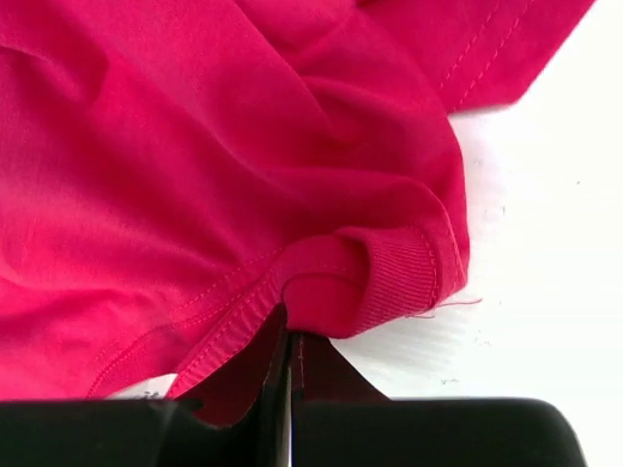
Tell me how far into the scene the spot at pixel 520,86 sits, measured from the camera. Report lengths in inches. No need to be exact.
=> 5
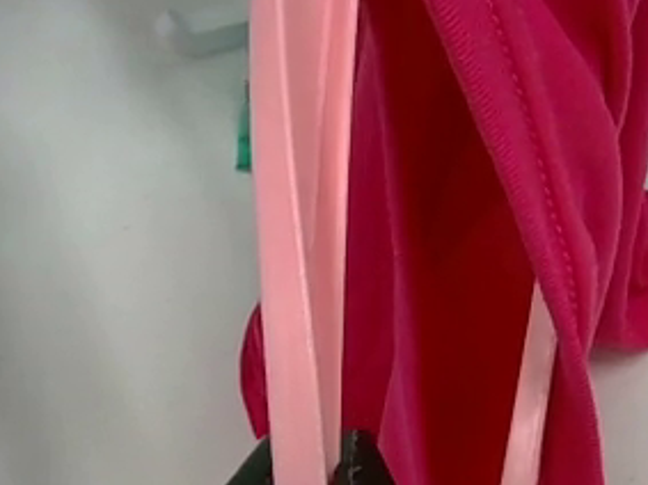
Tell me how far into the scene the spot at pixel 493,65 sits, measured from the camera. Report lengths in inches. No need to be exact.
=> 7
